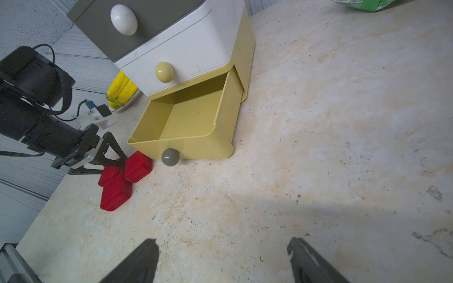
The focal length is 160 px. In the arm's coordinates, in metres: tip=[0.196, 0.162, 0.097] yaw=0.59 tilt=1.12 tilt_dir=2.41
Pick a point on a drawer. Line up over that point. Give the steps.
Drawer: pixel (201, 56)
Spot straight below the gripper: (265, 251)
Offset right in the picture ≈ -0.040 m
Offset up in the picture ≈ 0.229 m
Picture right, in the arm's axes = (cos(yaw), sin(yaw)) = (cos(0.59), sin(0.59)) = (0.831, 0.556)
Picture up, in the arm's axes = (-sin(yaw), cos(yaw)) = (-0.556, 0.831)
Move = offset right × picture right + offset up × picture up = -0.040 × (0.831, 0.556) + 0.229 × (-0.556, 0.831) = (-0.161, 0.168) m
Goal = tip + move = (0.196, 0.162) + (-0.161, 0.168) = (0.035, 0.330) m
Distance to move = √((-0.161)² + 0.168²) = 0.233 m
Lined up already (within 0.02 m)? 0.233 ≥ 0.02, so no
